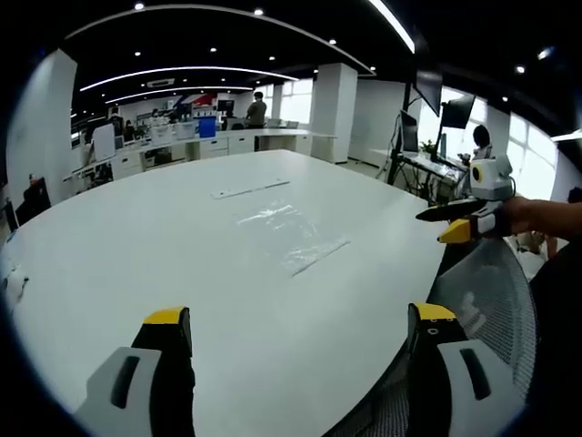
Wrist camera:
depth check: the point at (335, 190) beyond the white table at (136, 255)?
Yes
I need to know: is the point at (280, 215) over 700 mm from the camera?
No
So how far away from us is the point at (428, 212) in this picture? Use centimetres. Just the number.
27.9
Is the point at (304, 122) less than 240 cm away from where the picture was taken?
No
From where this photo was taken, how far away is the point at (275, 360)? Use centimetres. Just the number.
18.9
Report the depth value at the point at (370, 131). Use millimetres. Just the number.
4416
